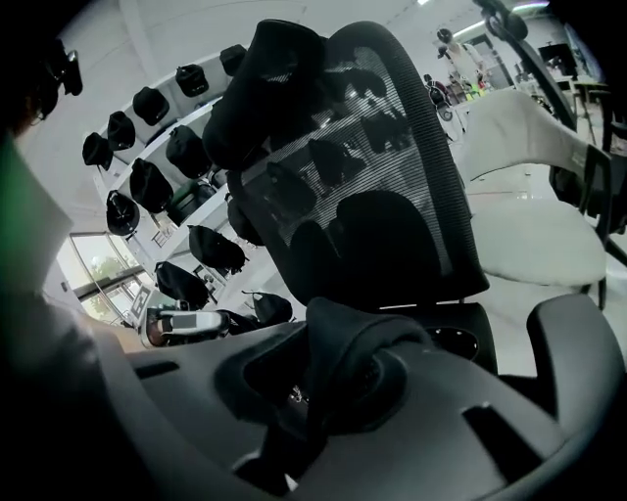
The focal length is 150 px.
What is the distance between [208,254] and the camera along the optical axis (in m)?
0.453

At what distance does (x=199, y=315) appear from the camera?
0.541 ft

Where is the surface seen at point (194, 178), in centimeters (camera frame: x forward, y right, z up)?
(50.8, -53.6, 31.4)

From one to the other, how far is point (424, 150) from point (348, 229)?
0.587 ft

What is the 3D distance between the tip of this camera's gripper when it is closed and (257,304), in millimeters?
580

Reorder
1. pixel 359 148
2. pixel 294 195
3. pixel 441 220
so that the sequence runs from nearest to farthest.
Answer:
pixel 441 220, pixel 359 148, pixel 294 195

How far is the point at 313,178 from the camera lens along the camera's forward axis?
26.8cm

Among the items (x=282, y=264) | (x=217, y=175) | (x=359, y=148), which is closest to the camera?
(x=359, y=148)

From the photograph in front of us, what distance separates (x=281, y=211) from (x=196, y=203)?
641 millimetres

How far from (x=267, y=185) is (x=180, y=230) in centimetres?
47.3

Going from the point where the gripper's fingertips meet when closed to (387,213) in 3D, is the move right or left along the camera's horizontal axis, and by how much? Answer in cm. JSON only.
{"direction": "right", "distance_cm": 12.3}

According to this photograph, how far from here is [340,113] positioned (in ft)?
0.621

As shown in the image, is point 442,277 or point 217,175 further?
point 217,175

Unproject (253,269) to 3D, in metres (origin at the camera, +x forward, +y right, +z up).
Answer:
(0.677, -0.301, -0.096)

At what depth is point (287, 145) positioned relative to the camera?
26.5cm

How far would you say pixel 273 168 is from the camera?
0.306 meters

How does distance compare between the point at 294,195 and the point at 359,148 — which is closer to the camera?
the point at 359,148

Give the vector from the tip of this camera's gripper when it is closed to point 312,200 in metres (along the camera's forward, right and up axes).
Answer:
(0.183, -0.001, 0.153)

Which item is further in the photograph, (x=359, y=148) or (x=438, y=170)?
(x=359, y=148)

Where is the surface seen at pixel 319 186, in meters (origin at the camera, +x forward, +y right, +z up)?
(0.268, 0.007, 0.120)

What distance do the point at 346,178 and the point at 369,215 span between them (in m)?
0.075

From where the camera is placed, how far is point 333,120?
0.660ft

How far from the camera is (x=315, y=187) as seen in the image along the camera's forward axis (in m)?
0.273

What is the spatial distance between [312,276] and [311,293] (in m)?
0.059

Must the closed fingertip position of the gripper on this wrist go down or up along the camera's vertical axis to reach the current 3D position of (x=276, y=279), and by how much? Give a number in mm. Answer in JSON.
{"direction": "down", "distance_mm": 91}

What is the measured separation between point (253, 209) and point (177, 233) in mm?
404

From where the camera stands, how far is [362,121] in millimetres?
180
